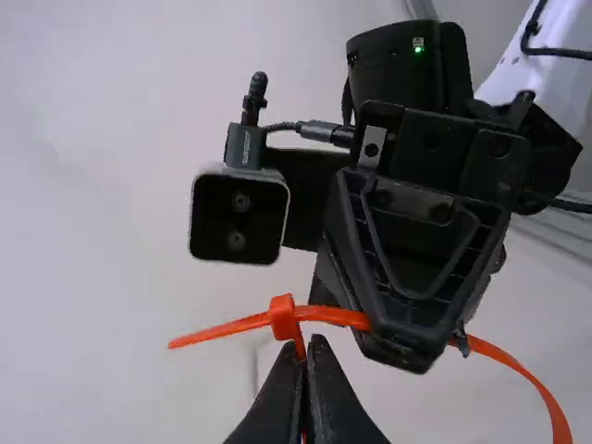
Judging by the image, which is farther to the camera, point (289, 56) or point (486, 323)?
point (289, 56)

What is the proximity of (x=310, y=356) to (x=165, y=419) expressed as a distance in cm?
59.5

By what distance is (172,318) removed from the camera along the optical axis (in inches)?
29.93

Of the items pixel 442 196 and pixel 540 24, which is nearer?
pixel 442 196

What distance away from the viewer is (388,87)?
8.26 inches

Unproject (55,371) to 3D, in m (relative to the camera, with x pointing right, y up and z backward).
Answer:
(-0.317, -0.187, -0.457)

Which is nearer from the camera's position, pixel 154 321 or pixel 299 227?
pixel 299 227

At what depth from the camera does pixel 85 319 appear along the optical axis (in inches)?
21.80

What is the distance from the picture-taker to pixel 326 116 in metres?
0.85

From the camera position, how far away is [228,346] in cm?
89.5

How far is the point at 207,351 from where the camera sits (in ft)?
2.61

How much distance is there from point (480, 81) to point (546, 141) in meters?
0.75

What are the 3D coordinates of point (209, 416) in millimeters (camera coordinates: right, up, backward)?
(-174, -353, -661)

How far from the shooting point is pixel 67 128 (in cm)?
78.1

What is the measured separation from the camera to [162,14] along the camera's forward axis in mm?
741

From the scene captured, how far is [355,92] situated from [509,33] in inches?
33.74

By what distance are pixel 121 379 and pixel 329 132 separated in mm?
528
